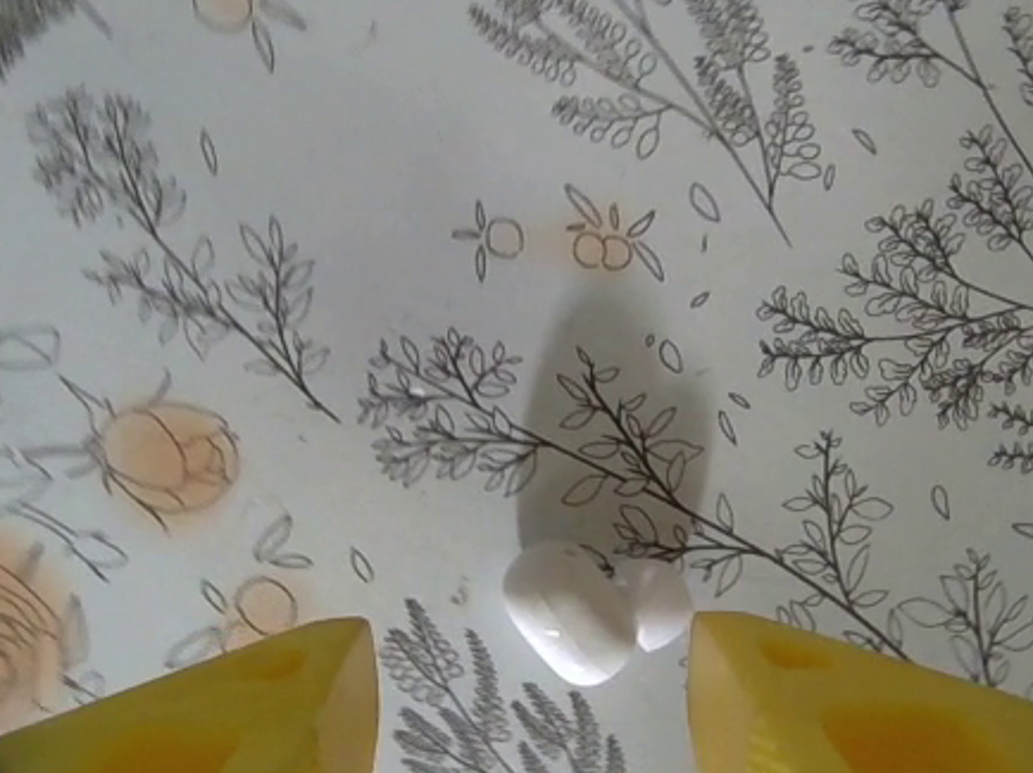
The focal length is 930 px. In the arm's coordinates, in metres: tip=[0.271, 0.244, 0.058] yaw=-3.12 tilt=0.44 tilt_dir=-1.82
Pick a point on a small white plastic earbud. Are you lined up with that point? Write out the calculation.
Small white plastic earbud: at (591, 610)
Spot straight below the gripper: (493, 542)
Error right in the image ≈ 0.013 m
Error up in the image ≈ -0.007 m
Image right, in the arm's axes = (cos(yaw), sin(yaw)) = (cos(-3.12), sin(-3.12)) = (-1.000, -0.022)
Image up, in the arm's axes = (-sin(yaw), cos(yaw)) = (0.022, -1.000)
Move = error right * image right + error up * image up = 0.013 * (-1.000, -0.022) + (-0.007) * (0.022, -1.000) = (-0.013, 0.007) m
New position = tip + move = (0.271, 0.244) + (-0.013, 0.007) = (0.258, 0.251) m
Length of the move = sqrt((-0.013)^2 + 0.007^2) = 0.015 m
Lined up (within 0.02 m)? 0.015 < 0.02, so yes
